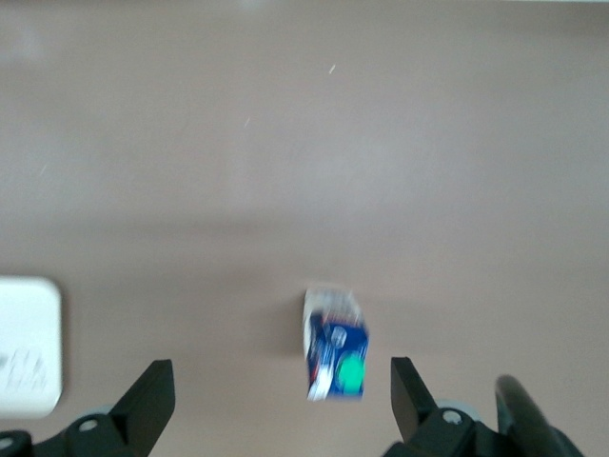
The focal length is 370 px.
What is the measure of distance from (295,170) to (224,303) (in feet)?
0.80

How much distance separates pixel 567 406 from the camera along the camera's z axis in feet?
2.12

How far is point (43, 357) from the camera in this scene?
0.59 m

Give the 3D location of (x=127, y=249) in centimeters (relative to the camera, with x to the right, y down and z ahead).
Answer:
(-28.9, 3.2, 59.0)

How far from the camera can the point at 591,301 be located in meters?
0.63

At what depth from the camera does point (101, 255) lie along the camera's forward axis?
589 mm

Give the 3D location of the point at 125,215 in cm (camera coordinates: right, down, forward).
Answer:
(-29.0, -2.3, 58.5)

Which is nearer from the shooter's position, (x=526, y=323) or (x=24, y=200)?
(x=24, y=200)

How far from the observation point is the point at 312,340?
1.509ft

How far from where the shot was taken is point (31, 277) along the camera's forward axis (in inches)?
23.11

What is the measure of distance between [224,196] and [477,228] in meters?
0.42

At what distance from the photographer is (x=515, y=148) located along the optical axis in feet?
1.96

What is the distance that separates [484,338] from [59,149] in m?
0.76

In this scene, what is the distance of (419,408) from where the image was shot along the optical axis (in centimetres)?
11.4

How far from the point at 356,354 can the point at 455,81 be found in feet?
1.48

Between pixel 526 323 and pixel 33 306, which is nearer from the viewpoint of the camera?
pixel 33 306

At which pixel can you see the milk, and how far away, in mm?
(335,354), 420 mm
